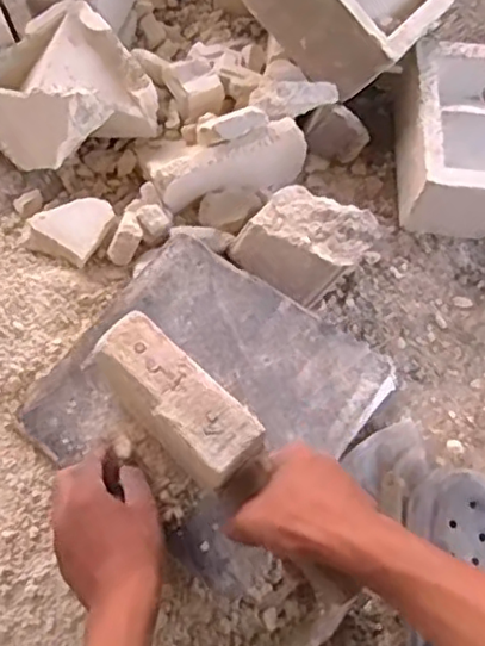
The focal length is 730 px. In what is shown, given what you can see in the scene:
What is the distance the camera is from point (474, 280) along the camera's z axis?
822 millimetres

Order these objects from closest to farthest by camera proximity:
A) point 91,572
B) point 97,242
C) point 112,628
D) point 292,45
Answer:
point 112,628 → point 91,572 → point 97,242 → point 292,45

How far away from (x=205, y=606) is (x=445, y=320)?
380 mm

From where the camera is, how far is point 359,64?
2.580ft

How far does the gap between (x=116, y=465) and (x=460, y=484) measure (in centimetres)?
29.2

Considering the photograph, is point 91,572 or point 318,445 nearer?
point 91,572

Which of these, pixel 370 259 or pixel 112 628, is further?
pixel 370 259

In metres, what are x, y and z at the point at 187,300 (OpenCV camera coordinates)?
(-0.052, -0.021, 0.695)

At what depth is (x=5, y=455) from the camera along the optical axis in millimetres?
638

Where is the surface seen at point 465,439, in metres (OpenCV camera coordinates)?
(0.213, 0.109, 0.740)

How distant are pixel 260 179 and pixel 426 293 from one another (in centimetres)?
21.8

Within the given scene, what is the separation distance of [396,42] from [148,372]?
18.74 inches

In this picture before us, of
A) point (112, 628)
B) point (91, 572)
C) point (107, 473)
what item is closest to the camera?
point (112, 628)

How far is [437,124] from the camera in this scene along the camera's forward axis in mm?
781

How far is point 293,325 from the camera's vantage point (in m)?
0.693

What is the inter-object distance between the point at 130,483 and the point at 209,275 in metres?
0.218

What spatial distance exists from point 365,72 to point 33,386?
1.578 ft

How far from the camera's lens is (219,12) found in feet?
3.093

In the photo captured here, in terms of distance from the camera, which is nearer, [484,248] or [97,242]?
[97,242]

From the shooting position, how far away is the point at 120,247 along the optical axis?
29.04 inches

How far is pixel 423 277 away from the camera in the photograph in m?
0.819

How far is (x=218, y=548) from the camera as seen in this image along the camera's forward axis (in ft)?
1.999

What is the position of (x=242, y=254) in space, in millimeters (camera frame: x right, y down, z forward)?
(0, -71, 755)
